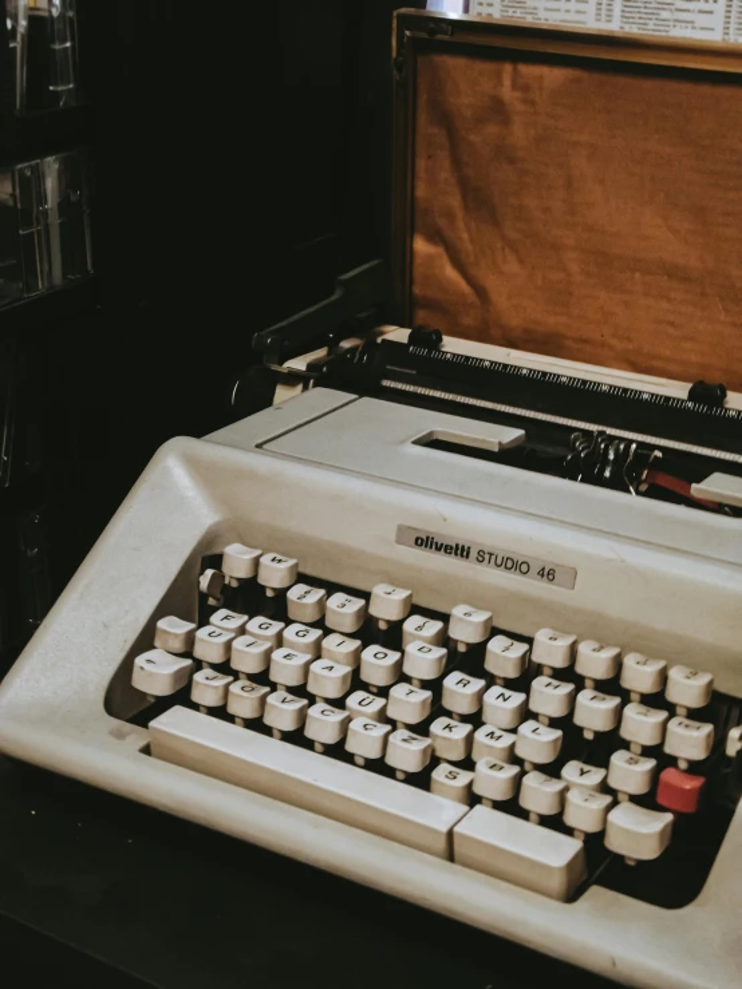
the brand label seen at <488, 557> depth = 88.6 centimetres
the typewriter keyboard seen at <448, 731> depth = 84.2 centimetres
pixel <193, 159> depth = 109.0 centimetres
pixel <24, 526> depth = 104.4 centimetres
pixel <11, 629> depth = 106.3 centimetres
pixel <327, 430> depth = 99.7 centimetres
